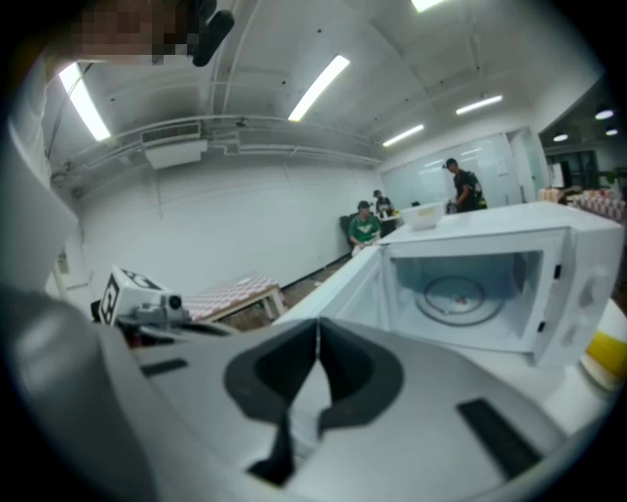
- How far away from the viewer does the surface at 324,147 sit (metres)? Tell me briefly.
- From the viewpoint of this photo, the surface at 324,147 is 3.53 m away.
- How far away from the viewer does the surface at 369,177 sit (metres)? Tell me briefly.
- From the viewpoint of this photo, the surface at 369,177 is 5.02 m away.
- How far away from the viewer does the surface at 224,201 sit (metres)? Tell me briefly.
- From the viewpoint of this photo, the surface at 224,201 is 2.41 m away.
